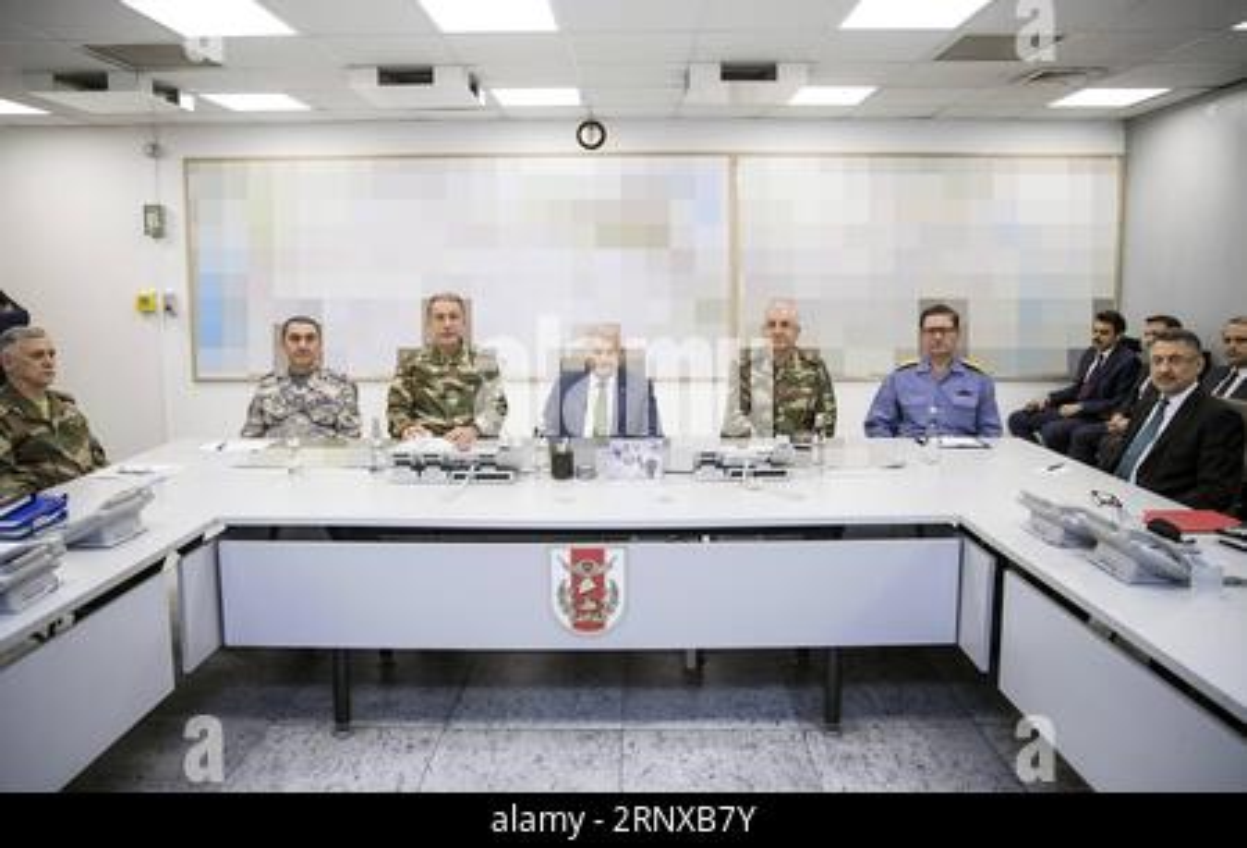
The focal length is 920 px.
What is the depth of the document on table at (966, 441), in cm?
374.0
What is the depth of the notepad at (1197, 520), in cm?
247.0
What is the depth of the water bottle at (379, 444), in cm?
331.8
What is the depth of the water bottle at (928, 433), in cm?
374.0
